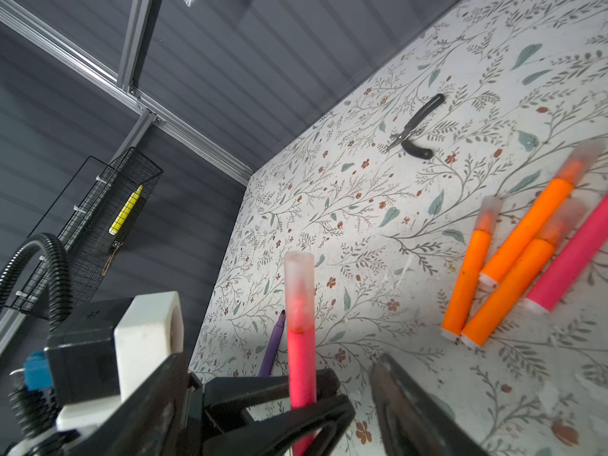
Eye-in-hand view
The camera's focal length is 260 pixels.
> Which direction along each gripper axis, and how far, to get the fingertips on the pinkish translucent plastic cap at (583,157)?
24.9 centimetres right; 3.9 centimetres up; 14.3 centimetres forward
> from the fingertips, is the purple pen at (268,358) under 60 centimetres away
(yes/no)
yes
> Across and up/down, how far is the pliers at (420,152) from where the TCP is pointing?
19.3 centimetres right; 1.2 centimetres up
> In your own frame, how far and which ways do you need to move to touch the pink pen at (299,260)?
1.1 centimetres right; 1.5 centimetres up; 4.3 centimetres forward
> How much further along its pointing direction must the tool tip go to reach the level of the pliers at (420,152)?
~28.1 centimetres
